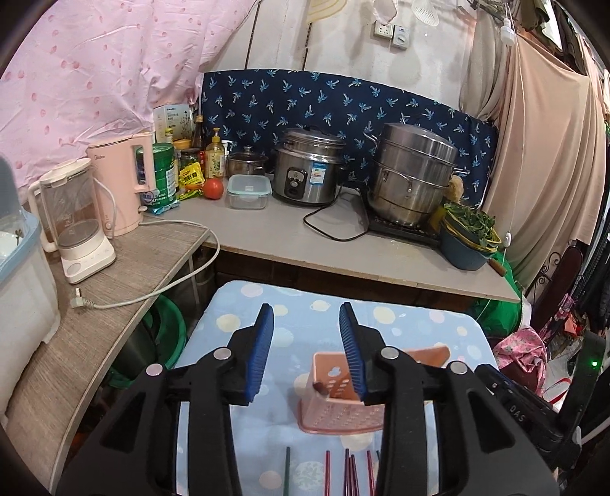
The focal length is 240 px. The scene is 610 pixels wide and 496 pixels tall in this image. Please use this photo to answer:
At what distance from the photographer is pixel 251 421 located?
269 mm

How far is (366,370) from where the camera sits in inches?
2.80

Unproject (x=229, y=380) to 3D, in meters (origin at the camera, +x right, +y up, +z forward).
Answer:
(-0.026, -0.044, 0.067)

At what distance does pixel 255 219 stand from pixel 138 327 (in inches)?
18.35

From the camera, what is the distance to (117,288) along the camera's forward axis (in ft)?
1.101

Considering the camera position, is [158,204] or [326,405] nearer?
[326,405]

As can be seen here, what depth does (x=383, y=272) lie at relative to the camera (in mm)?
585

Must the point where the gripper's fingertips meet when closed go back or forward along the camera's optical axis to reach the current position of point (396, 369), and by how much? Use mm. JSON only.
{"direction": "back", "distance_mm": 65}

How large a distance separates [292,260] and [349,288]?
218mm

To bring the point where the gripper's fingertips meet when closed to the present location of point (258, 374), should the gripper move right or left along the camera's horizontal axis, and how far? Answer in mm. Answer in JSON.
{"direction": "left", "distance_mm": 18}

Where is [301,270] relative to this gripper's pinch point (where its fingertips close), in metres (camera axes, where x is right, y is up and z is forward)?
(-0.012, -0.030, 0.544)

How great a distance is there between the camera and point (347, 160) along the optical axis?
3.346ft

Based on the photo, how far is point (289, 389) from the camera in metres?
0.326

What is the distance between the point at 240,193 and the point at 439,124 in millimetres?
915

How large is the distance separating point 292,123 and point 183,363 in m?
0.979

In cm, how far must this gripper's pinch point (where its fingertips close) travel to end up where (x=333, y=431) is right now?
26.7

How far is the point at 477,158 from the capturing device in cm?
80.7

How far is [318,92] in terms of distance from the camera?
2.752 feet

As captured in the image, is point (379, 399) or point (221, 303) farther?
point (221, 303)

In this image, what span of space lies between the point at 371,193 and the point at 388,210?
0.089 meters

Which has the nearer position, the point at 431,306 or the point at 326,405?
the point at 326,405

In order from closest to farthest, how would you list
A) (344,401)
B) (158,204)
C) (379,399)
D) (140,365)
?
(379,399), (344,401), (140,365), (158,204)

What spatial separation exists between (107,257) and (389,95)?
111.6cm

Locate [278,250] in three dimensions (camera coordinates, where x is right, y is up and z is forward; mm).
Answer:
(-68, -6, 590)

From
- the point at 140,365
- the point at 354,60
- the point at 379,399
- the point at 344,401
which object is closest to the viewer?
the point at 379,399

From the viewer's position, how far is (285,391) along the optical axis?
0.323 meters

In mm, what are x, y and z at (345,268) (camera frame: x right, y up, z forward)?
(99, -50, 573)
